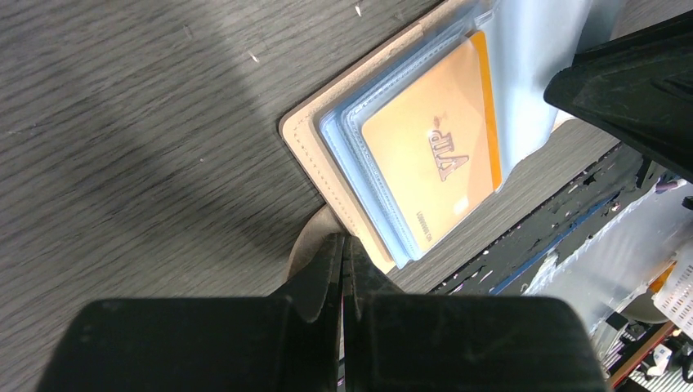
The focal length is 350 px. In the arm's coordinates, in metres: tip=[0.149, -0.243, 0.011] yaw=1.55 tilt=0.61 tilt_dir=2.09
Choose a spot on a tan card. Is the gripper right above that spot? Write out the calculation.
Tan card: pixel (429, 134)
Where the gripper would land: (336, 237)
Offset right in the picture: about 0.038 m
Offset up in the picture: about 0.042 m
Picture right, in the arm's axes = (cos(yaw), sin(yaw)) = (cos(1.55), sin(1.55)) = (0.021, 1.000)
Picture up, in the arm's axes = (-sin(yaw), cos(yaw)) = (-1.000, 0.021)
Move = offset right * picture right + offset up * picture up = 0.038 * (0.021, 1.000) + 0.042 * (-1.000, 0.021) = (-0.041, 0.039) m
Target = tip + move = (0.149, -0.243) + (-0.041, 0.039) = (0.108, -0.204) m
Length of the move = sqrt((-0.041)^2 + 0.039^2) = 0.057 m
Lined up (within 0.02 m)? 0.057 >= 0.02, so no
